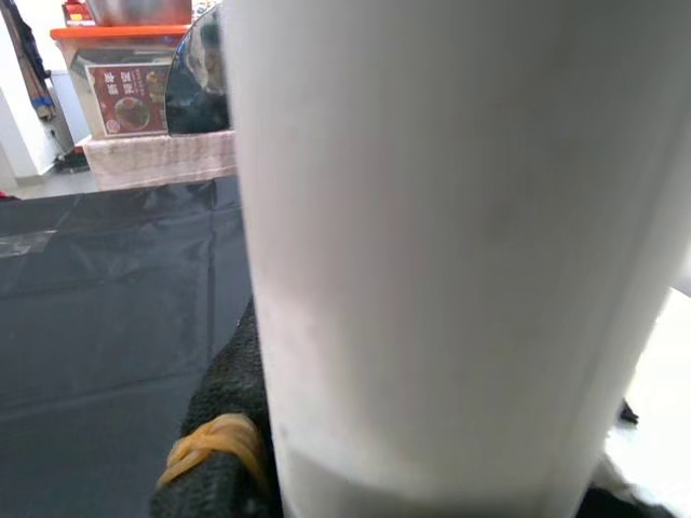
Between the spot at column 171, row 177 and the spot at column 555, row 54, what's closest to the camera?
Answer:
The spot at column 555, row 54
Give the 3D distance separating the spot at column 137, row 53 and the spot at column 555, row 54. Give it in cm. Don't use digits.
Answer:
One hundred thirty-three centimetres
How much is the distance from the spot at column 25, row 336 to the spot at column 85, row 27 (cm)? Don't use digits.
Answer:
One hundred centimetres
Is the spot at column 25, row 336 nearer to the camera than the spot at column 127, row 272, or the other way round?
Answer:
The spot at column 25, row 336
